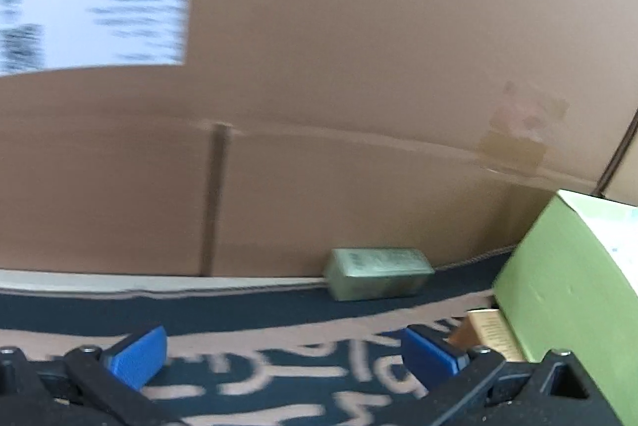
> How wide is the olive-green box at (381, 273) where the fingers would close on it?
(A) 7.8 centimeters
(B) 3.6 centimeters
B
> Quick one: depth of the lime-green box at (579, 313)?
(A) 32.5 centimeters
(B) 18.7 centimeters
B
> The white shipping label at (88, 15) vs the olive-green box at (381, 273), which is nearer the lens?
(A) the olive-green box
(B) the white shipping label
B
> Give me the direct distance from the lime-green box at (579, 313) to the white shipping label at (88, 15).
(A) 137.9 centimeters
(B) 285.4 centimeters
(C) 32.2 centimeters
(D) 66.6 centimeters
C
